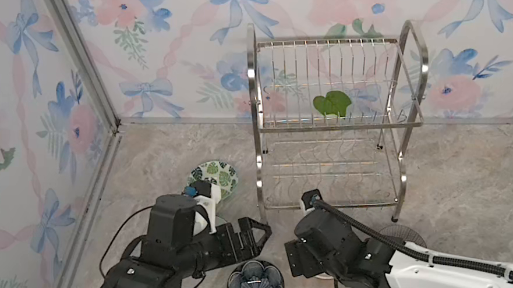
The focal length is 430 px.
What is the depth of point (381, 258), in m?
0.606
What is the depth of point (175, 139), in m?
1.191
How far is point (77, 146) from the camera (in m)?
1.096
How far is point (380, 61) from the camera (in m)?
1.131
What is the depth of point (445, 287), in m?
0.540
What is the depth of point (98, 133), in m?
1.212
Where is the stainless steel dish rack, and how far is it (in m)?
(329, 113), 0.857 m
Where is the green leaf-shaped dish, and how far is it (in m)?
(334, 103), 0.881 m
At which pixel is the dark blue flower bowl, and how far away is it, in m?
(255, 286), 0.908 m
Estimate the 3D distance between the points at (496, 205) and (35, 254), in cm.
105.1
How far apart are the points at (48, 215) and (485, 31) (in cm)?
109.9
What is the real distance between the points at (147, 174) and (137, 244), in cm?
54.3
